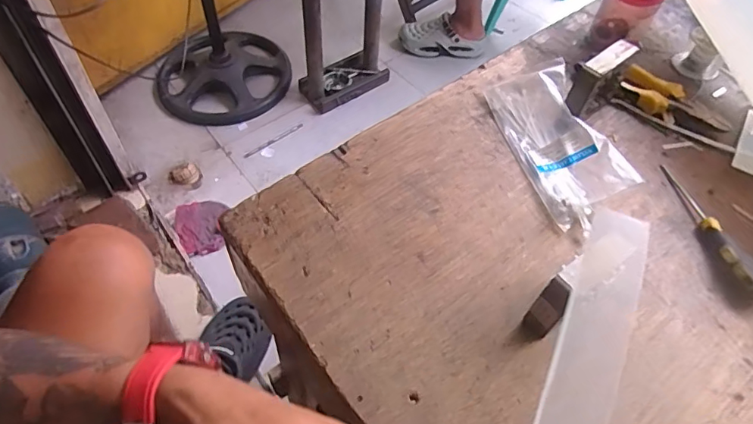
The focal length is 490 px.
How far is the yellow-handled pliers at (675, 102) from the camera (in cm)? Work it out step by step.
Edge pixels: (620, 79), (730, 128)
Physical size across the line of sight ≈ 12.7 cm
Size in pixels = √((730 − 620)² + (128 − 79)²) = 120 px
Distance = focal length × physical size / size in pixels = 490 × 12.7 / 120 = 51.9 cm
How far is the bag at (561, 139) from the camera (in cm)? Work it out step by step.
Edge pixels: (486, 89), (585, 233)
Physical size across the line of sight ≈ 17.4 cm
Size in pixels = √((585 − 486)² + (233 − 89)²) = 175 px
Distance = focal length × physical size / size in pixels = 490 × 17.4 / 175 = 48.7 cm
